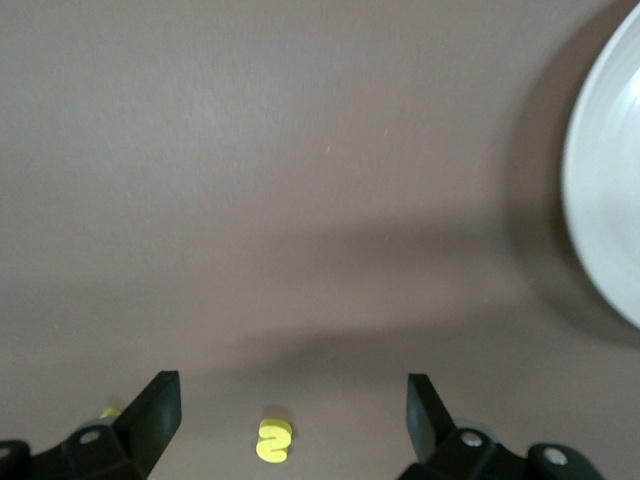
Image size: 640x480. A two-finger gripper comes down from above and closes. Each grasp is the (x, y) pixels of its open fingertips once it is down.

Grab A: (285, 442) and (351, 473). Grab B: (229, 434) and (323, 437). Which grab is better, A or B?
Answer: B

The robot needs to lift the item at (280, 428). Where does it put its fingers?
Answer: [[242, 433], [309, 441]]

